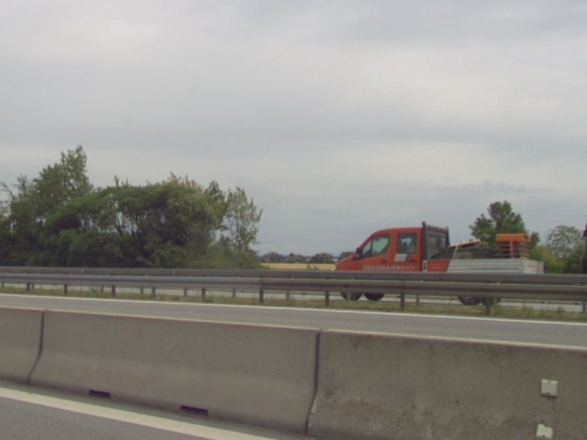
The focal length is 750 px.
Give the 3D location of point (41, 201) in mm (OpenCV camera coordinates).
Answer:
(-23013, -1681, 66125)

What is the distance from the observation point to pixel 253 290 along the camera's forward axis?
68.5ft

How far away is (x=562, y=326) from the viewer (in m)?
15.5

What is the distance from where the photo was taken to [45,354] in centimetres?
801

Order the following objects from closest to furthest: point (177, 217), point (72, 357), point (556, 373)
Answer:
point (556, 373) → point (72, 357) → point (177, 217)

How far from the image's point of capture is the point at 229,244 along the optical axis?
2788 inches

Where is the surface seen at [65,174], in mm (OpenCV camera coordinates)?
(-21757, -4354, 69397)

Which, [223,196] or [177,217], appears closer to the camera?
[177,217]

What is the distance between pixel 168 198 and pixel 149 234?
3052 mm

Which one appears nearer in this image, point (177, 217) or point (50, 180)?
point (177, 217)

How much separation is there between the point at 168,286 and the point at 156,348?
15.4 meters

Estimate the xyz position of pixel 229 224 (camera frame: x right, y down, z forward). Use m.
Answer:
(-5.65, 0.38, 65.24)

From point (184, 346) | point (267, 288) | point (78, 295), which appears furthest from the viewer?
point (78, 295)

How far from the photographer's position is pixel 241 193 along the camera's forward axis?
6400cm

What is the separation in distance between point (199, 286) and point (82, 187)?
156 feet

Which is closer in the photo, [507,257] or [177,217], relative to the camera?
[507,257]

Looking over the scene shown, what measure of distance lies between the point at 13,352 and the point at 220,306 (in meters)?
12.3

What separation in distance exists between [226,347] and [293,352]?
69 cm

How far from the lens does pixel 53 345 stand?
7.93 metres

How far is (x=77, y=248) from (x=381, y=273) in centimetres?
4146

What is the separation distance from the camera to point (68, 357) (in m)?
7.74

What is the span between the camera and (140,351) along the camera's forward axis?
729 centimetres

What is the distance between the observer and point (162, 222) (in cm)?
5868
